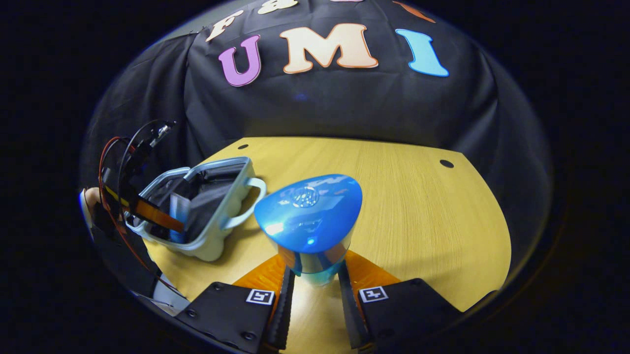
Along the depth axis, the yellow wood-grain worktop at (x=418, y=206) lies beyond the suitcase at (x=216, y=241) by 8.6 cm.
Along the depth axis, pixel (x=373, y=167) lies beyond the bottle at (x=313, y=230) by 40.0 cm.
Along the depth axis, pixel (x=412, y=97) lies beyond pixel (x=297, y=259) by 39.3 cm.
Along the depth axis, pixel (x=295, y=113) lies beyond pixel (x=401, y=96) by 17.8 cm.
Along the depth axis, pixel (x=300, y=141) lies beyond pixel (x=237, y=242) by 42.5 cm.
